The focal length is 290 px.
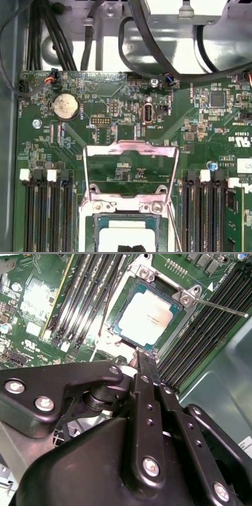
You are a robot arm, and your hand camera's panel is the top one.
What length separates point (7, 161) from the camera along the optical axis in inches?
8.64

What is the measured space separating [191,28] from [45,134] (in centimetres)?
15.6

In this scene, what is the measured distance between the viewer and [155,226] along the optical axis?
22.2 cm

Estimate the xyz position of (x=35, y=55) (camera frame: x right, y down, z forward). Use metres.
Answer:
(-0.080, -0.062, 0.252)

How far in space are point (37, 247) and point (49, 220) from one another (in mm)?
23

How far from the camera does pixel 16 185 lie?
0.225m

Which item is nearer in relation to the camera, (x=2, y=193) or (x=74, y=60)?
(x=2, y=193)

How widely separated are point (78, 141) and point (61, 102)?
34 mm

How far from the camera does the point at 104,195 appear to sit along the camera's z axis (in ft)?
0.703

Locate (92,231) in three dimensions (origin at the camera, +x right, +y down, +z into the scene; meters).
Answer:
(-0.027, 0.083, 0.225)

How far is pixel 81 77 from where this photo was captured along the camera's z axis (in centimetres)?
23.7

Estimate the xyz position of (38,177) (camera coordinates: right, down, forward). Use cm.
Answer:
(-6.5, 3.8, 21.0)

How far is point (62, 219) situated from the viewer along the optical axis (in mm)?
225

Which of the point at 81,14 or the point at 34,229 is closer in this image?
the point at 34,229

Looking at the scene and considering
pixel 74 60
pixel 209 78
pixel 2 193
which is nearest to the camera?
pixel 2 193

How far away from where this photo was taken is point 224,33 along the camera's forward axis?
0.257 metres

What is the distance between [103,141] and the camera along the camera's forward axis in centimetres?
23.1

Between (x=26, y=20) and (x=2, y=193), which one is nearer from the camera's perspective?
(x=2, y=193)

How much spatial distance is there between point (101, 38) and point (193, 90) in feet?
0.303

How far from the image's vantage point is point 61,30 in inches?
10.14

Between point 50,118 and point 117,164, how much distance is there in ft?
0.215

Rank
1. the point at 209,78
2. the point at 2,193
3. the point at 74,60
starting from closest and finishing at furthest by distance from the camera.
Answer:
1. the point at 2,193
2. the point at 209,78
3. the point at 74,60

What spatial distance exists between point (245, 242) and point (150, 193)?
0.086 meters
